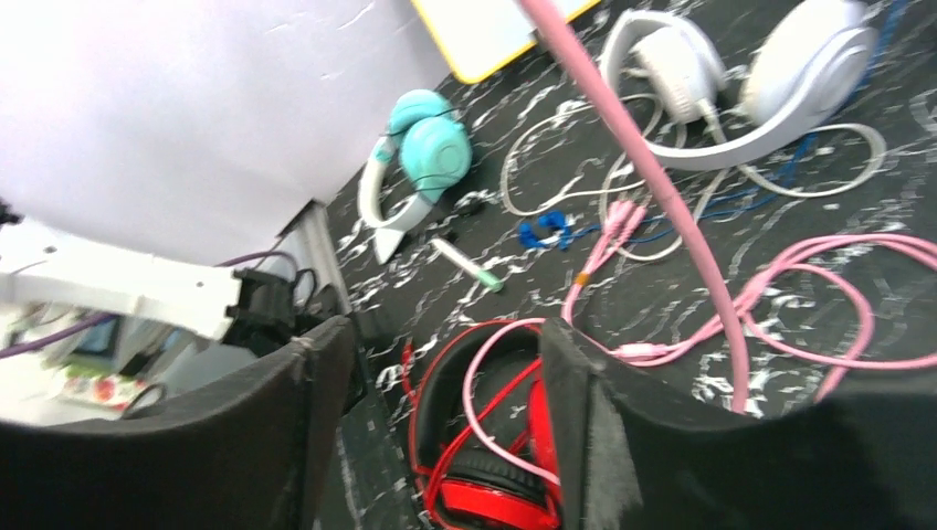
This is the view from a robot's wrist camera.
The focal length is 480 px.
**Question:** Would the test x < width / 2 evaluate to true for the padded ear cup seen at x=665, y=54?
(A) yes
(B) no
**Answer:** (B) no

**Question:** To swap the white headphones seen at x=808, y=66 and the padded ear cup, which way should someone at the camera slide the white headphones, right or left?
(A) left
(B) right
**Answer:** (A) left

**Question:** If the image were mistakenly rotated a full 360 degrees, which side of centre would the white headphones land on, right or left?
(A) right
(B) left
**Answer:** (A) right

